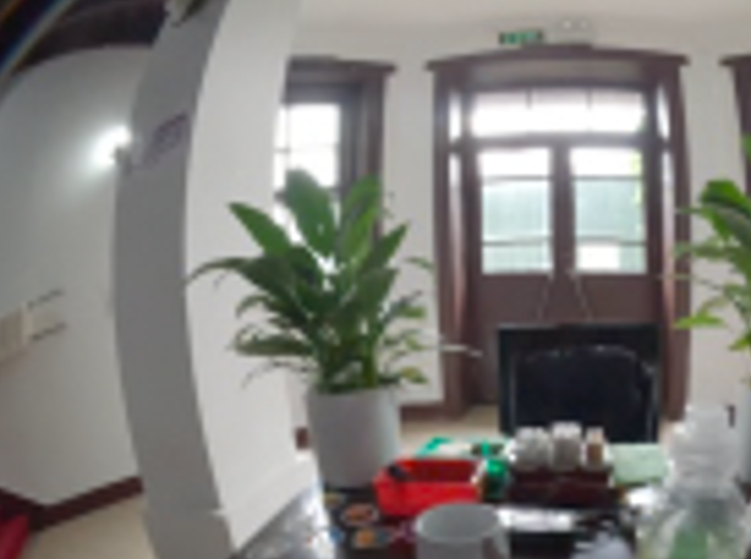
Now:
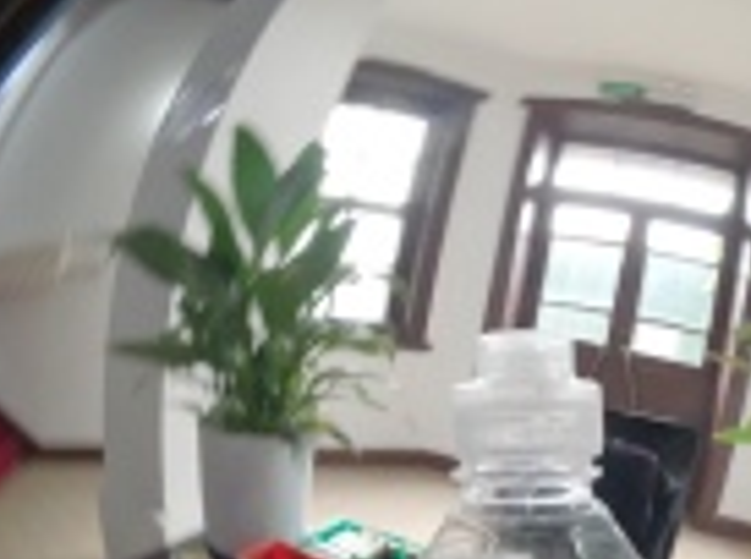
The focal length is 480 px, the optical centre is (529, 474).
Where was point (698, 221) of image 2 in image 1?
[616, 142]
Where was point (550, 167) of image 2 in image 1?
[466, 119]
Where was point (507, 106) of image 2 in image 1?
[414, 73]
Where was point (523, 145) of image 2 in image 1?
[437, 105]
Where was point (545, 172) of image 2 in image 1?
[462, 126]
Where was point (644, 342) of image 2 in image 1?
[587, 260]
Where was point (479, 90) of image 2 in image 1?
[385, 64]
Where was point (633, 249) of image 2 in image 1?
[559, 179]
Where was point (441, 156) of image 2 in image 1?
[362, 132]
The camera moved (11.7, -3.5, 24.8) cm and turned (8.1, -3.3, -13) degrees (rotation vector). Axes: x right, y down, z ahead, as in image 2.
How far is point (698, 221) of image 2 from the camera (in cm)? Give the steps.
Match in image 1: (616, 142)
Lens distortion: too large to triangulate
Estimated depth: about 296.7 cm
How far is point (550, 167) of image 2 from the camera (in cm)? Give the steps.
Match in image 1: (466, 119)
Lens distortion: too large to triangulate
Estimated depth: about 308.6 cm
